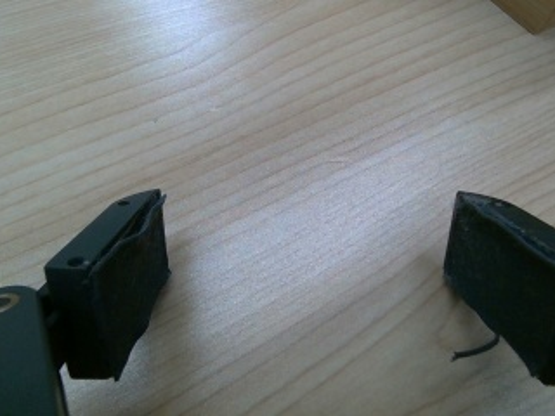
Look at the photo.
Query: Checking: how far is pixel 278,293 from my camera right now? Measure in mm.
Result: Approximately 103 mm.
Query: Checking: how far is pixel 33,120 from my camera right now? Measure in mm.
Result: Approximately 128 mm.
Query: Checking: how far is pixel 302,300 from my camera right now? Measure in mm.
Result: Approximately 102 mm.
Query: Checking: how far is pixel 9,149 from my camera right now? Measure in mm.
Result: Approximately 122 mm.
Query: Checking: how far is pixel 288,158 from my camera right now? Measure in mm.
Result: Approximately 122 mm.
